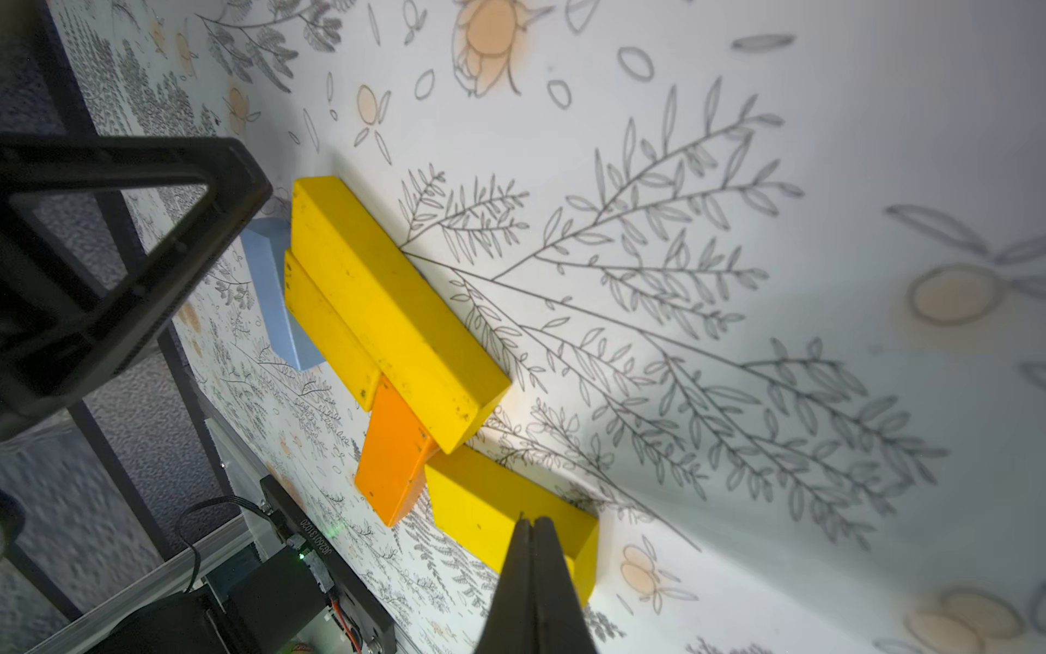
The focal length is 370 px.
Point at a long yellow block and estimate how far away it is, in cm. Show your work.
Position in the image: (332, 337)
Endpoints: (284, 273), (375, 394)
Apparent size = sqrt((375 - 284)^2 + (394 - 273)^2) = 151 px
Real size ≈ 5.8 cm
Distance from the camera = focal length * real size / apparent size = 370 * 5.8 / 151 = 14.2 cm
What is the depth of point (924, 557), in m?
0.063
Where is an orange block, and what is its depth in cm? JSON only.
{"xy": [401, 446], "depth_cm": 13.3}
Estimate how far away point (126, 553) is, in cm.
50.1
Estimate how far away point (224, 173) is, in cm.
11.5
